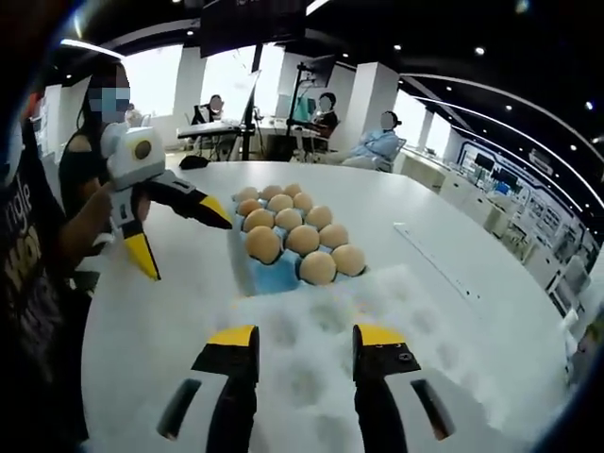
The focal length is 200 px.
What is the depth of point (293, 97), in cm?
156.9
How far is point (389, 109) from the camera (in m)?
3.63
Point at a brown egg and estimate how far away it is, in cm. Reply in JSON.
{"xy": [303, 240], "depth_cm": 24.9}
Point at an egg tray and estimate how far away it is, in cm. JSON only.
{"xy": [257, 277], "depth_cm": 20.8}
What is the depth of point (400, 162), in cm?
276.2
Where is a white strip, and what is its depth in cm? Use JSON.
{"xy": [418, 98], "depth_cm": 445.2}
